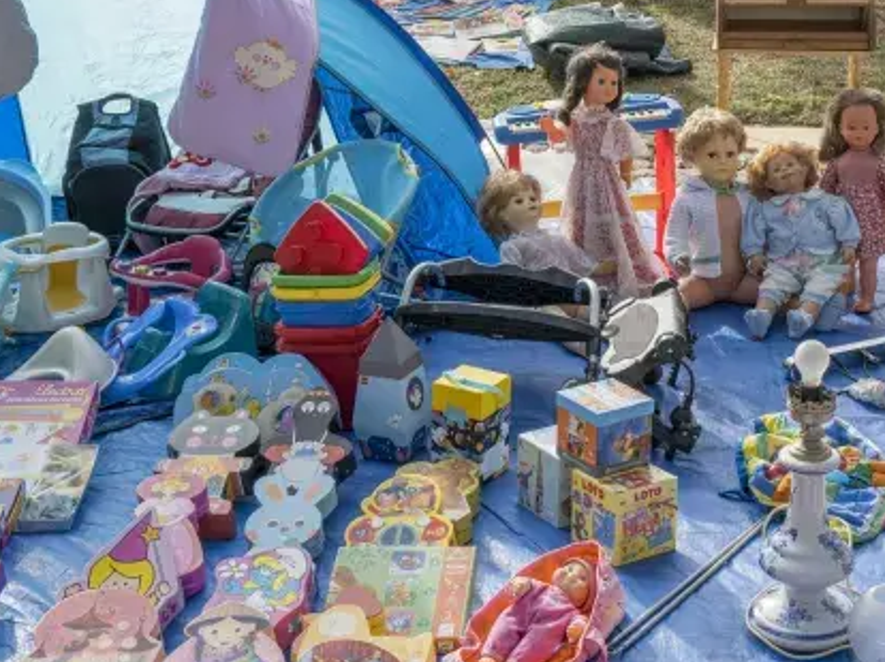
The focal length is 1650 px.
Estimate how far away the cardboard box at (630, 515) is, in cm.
413.7
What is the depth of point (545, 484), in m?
4.316
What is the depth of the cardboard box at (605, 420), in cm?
420.3
